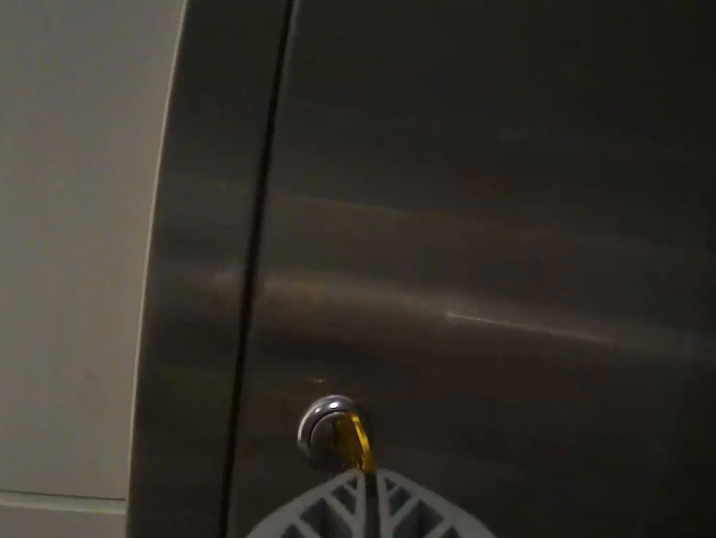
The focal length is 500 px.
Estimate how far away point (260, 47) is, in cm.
12.0
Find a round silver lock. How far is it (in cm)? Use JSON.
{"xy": [323, 428], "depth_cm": 13.8}
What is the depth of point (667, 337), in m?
0.17
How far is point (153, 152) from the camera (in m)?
0.12
